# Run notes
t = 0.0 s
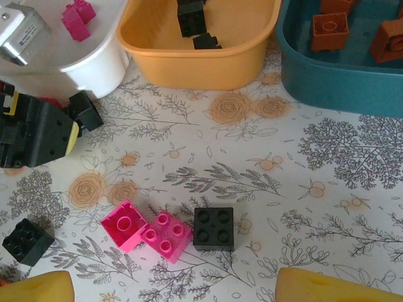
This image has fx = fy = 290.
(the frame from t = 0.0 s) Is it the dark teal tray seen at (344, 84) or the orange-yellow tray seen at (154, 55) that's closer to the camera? The dark teal tray.
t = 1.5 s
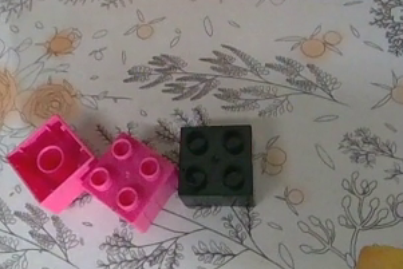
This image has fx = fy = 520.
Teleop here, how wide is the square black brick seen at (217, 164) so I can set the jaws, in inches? Approximately 1.2 inches.
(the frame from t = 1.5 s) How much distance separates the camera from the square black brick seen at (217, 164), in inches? Approximately 8.8 inches.
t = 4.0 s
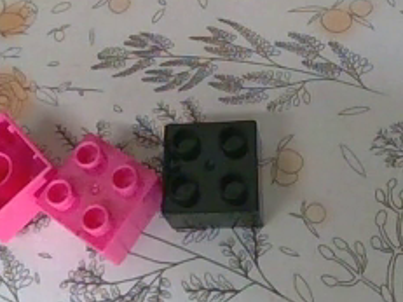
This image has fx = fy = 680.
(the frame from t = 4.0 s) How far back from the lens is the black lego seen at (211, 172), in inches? Approximately 8.9 inches.
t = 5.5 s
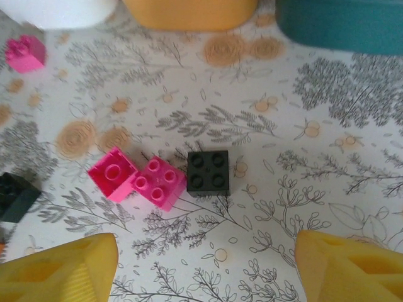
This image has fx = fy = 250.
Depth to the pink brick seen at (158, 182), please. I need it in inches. Approximately 7.4 inches.
